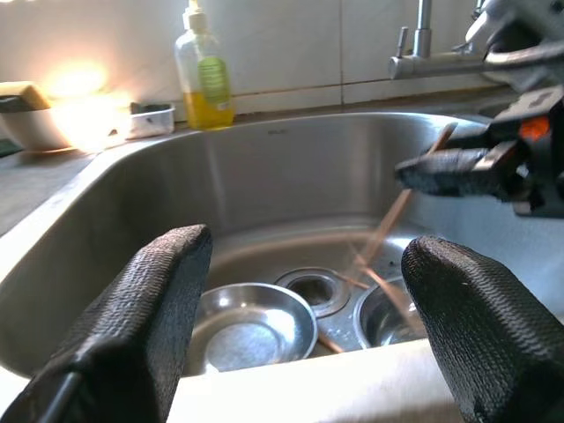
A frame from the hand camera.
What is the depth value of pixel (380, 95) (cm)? 59.0 cm.
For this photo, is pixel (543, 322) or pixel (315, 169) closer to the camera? Pixel (543, 322).
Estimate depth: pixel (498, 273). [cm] 7.1 cm.
